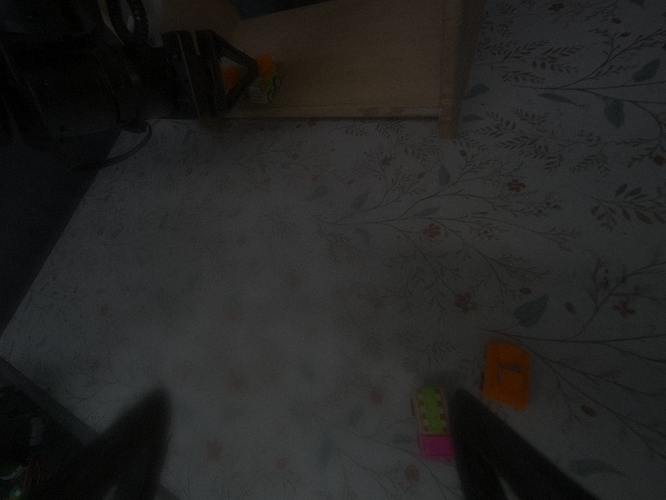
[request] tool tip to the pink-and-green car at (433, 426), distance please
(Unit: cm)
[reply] 16.6
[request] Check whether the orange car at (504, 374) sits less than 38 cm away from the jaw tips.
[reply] Yes
